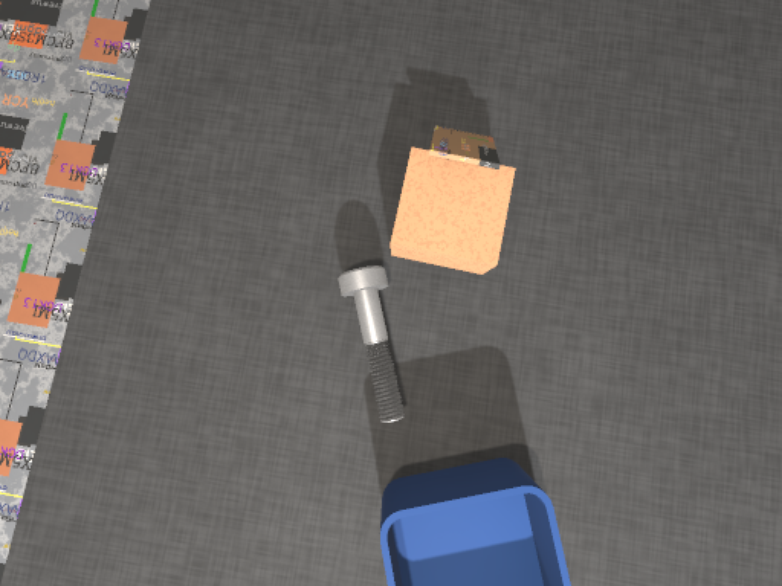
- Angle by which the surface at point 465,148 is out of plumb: 44°
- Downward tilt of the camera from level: 84°
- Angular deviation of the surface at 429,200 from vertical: 90°
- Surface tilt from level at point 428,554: 0°
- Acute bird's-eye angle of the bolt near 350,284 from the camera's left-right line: 77°
